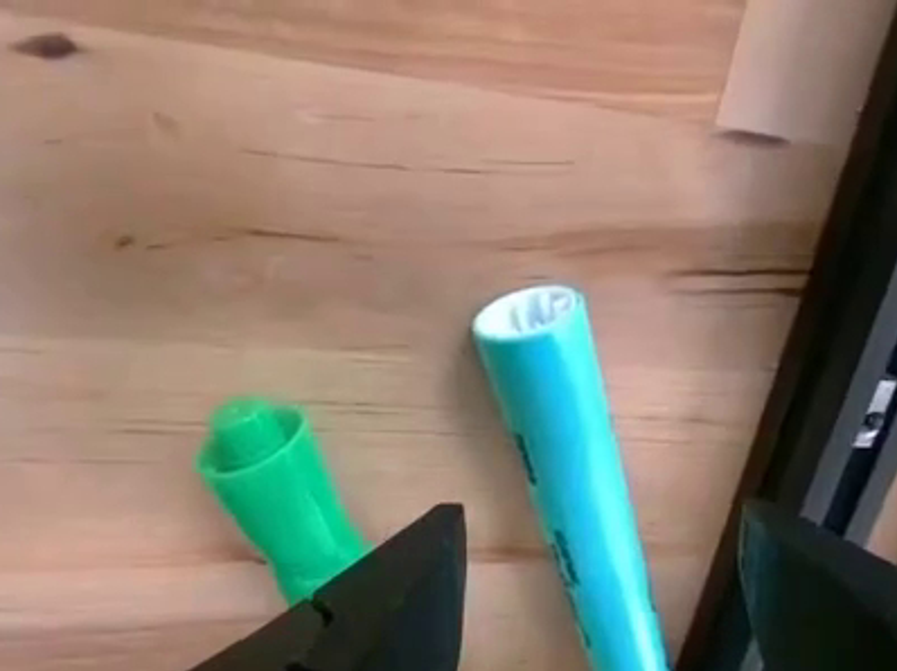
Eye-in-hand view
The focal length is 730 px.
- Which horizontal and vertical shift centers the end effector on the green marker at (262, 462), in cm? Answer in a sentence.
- Translate 5.4cm to the left and 0.8cm up.
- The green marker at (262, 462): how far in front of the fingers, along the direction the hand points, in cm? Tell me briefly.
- 0.7cm in the pointing direction.
